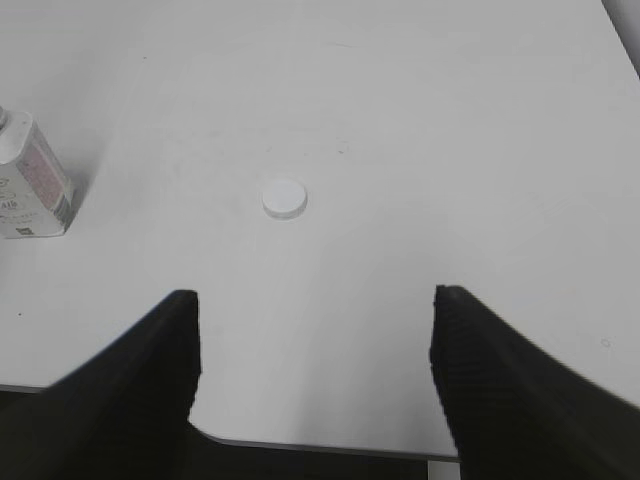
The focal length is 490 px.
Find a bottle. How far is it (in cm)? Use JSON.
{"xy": [36, 190], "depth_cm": 37.2}
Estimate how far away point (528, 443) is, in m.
0.073
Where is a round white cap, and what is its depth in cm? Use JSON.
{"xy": [283, 195], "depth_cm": 43.4}
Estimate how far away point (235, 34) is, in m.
0.582
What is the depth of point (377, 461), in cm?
33.0
